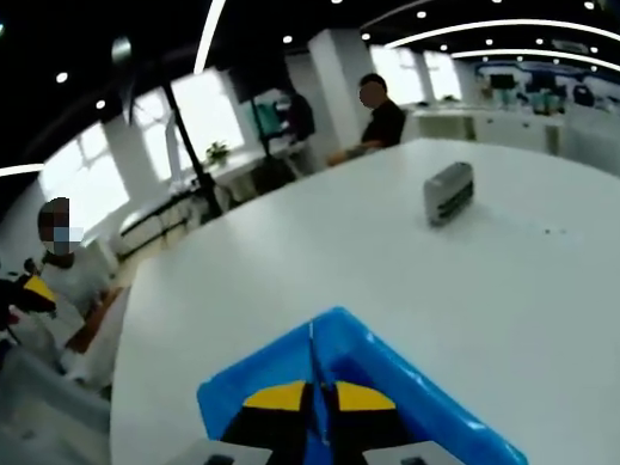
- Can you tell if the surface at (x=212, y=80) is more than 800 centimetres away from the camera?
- No
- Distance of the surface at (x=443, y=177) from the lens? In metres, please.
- The distance from the camera to the surface at (x=443, y=177) is 0.317 metres.
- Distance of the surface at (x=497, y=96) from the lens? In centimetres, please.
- In this image, the depth of the surface at (x=497, y=96) is roughly 315.5 centimetres.
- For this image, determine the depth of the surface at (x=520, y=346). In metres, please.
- The distance from the camera to the surface at (x=520, y=346) is 0.137 metres.
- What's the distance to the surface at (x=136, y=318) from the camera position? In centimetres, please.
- Measured from the camera, the surface at (x=136, y=318) is 34.1 centimetres away.
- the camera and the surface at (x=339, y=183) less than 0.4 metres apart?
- No
